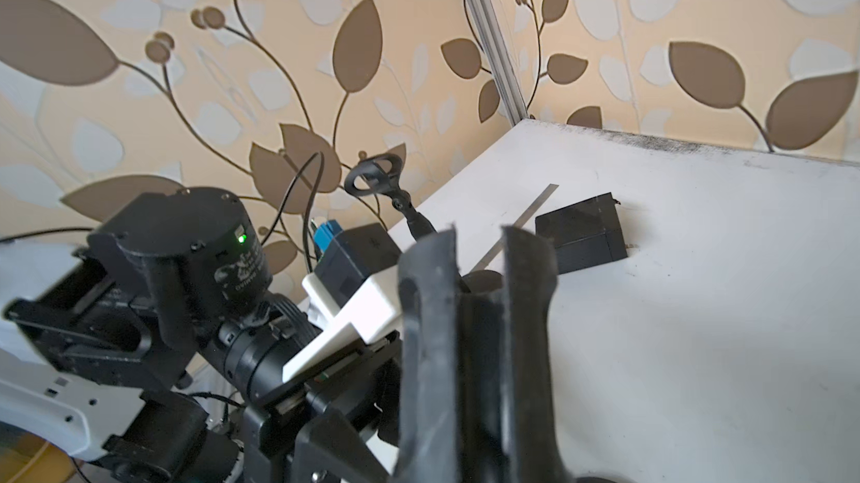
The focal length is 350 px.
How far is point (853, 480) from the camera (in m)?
0.22
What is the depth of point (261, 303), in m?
0.24
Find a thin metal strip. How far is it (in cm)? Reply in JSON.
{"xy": [548, 191], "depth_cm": 57.0}
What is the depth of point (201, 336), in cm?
22.4
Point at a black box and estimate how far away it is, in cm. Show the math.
Location: (583, 230)
Edge pixels: (572, 204), (592, 266)
Size in the image = sqrt((592 - 572)**2 + (266 - 204)**2) = 65 px
True size ~ 7.9 cm
Depth = focal length * true size / size in the image = 350 * 7.9 / 65 = 42.5 cm
